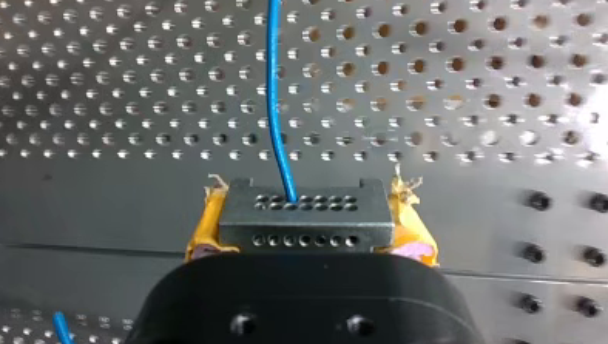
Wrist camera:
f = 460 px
Which is farther from the spot the photo was taken from, the spot at [110, 167] or the bench seen at [457, 80]? Use a full sentence. Answer: For the spot at [110, 167] versus the bench seen at [457, 80], the deeper object is the spot at [110, 167].
The spot at [145, 172] closer than 20 in to the lens? Answer: Yes
Distance of the spot at [145, 172] relative to the bench seen at [457, 80]? Roughly is fine. Use a full sentence. Answer: The actual distance between the bench seen at [457, 80] and the spot at [145, 172] is close to 8 in.
Could you tell me how far apart the spot at [428, 156] and the spot at [68, 67] really are? Roughly is fine. Use a full sentence. Answer: The spot at [428, 156] and the spot at [68, 67] are 10 in apart.
Estimate the true distance between the spot at [170, 133] and the spot at [562, 182]. Roughly is fine. Use a full sentence. Answer: Taking depth into account, the spot at [170, 133] and the spot at [562, 182] are 9 in apart.
